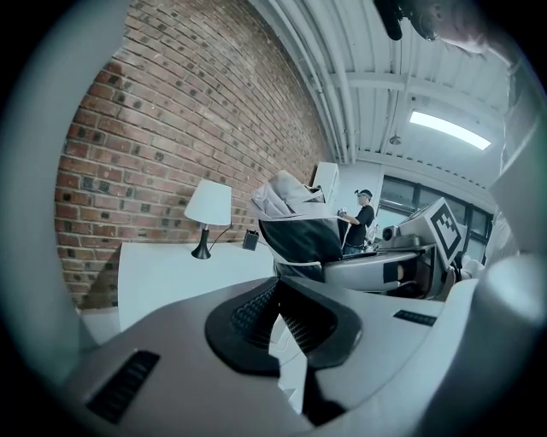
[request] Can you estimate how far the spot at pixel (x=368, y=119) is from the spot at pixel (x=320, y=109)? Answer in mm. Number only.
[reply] 929
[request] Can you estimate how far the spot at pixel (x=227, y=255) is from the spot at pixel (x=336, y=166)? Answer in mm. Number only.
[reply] 1743
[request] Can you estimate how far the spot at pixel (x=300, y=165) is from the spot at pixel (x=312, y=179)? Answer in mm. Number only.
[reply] 503
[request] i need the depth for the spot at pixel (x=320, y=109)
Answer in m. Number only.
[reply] 1.412
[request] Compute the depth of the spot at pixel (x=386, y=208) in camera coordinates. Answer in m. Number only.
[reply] 2.375
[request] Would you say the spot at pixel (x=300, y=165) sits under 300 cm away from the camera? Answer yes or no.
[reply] Yes
